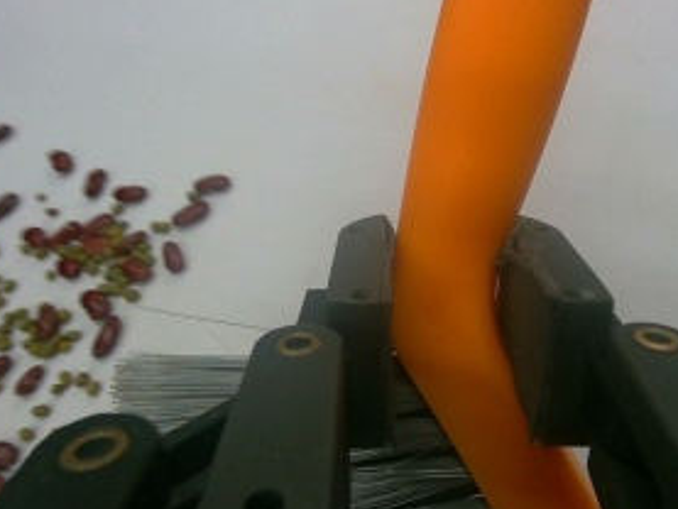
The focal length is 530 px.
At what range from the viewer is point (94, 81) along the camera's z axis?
0.306 metres

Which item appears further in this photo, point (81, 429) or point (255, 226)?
point (255, 226)

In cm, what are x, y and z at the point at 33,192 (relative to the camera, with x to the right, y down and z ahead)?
(-14.1, -2.9, 26.6)

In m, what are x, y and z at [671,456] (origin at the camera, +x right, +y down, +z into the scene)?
(0.035, 0.021, 0.051)

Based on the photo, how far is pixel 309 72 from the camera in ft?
0.858

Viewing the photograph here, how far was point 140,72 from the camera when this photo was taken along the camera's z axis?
0.981 feet

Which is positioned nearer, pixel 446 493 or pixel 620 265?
pixel 446 493

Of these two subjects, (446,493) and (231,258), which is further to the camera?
(231,258)

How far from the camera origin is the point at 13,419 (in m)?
0.196

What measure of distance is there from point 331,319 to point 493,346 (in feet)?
0.103

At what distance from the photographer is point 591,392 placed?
0.245 ft

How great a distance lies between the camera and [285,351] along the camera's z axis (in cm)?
7.3

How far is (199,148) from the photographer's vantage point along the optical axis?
0.251 meters

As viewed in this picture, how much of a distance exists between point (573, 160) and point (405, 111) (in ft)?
0.247

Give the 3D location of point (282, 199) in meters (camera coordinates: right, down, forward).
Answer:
(-0.022, -0.022, 0.219)

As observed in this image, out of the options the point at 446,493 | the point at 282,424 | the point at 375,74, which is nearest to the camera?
the point at 282,424

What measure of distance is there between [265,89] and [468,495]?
206 mm

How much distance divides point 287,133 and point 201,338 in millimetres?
99

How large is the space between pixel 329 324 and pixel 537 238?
40mm

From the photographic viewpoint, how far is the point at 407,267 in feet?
0.299

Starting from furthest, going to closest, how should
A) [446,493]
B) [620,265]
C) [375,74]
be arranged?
[375,74], [620,265], [446,493]

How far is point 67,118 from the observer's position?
0.292 metres
